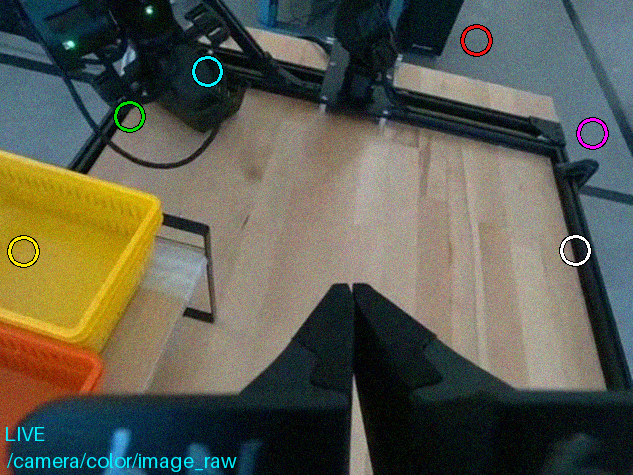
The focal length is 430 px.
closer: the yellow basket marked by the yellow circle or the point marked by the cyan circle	The yellow basket marked by the yellow circle
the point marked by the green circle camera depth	25.9 in
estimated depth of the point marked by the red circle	110.0 in
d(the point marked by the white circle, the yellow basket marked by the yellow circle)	27.5 in
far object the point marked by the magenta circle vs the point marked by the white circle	The point marked by the magenta circle
